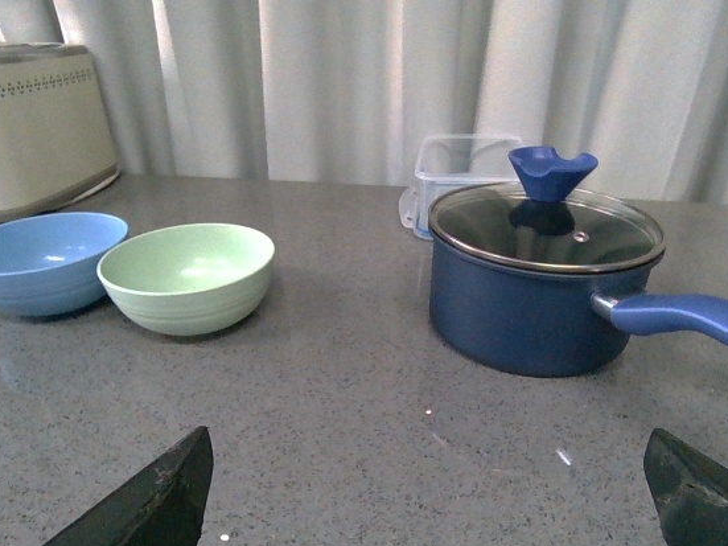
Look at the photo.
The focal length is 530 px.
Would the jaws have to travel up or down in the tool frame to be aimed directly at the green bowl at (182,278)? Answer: Down
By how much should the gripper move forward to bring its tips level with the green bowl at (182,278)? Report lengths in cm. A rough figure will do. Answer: 36 cm
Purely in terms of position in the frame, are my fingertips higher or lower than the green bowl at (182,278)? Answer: Lower
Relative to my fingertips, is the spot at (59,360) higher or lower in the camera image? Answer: Higher
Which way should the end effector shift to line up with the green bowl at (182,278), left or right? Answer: Left
